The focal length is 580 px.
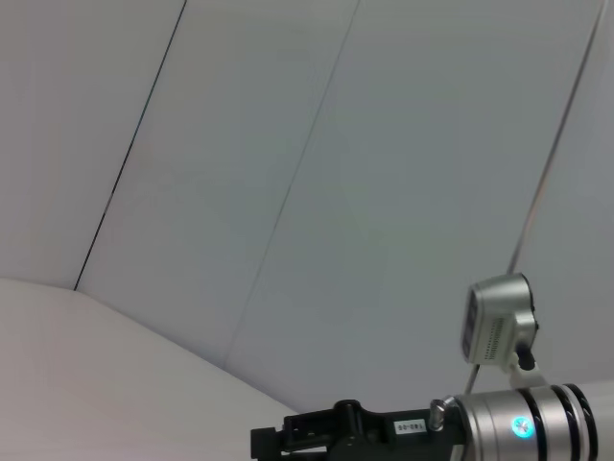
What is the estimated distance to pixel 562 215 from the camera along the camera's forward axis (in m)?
0.776

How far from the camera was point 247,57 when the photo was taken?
1112 millimetres

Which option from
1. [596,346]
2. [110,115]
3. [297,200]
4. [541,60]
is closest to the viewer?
[596,346]

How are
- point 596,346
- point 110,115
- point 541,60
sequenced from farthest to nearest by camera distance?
1. point 110,115
2. point 541,60
3. point 596,346

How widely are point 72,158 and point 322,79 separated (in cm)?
48.9

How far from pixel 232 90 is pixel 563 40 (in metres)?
0.574

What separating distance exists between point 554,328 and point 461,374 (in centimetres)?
13.4

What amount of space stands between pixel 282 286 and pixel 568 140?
47.9 cm

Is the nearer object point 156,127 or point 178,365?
point 178,365

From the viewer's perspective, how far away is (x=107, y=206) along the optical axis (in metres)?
1.197

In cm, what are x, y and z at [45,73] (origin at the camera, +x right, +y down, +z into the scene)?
(-43.6, -27.6, 101.0)

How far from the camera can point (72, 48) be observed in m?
1.038

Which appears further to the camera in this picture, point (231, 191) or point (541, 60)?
point (231, 191)

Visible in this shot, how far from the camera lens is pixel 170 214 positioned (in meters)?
1.123

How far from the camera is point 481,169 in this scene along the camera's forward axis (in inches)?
33.24

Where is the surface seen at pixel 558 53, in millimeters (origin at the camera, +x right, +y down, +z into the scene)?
(361, -254, 828)

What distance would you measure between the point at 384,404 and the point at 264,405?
0.173 m

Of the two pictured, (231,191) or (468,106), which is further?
(231,191)

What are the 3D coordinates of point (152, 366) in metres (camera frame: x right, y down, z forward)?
(-0.212, 0.188, 0.838)

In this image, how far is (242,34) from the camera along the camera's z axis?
1130 mm

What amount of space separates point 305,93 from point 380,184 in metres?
0.235

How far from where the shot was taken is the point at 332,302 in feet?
3.015

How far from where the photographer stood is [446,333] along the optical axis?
0.819 m
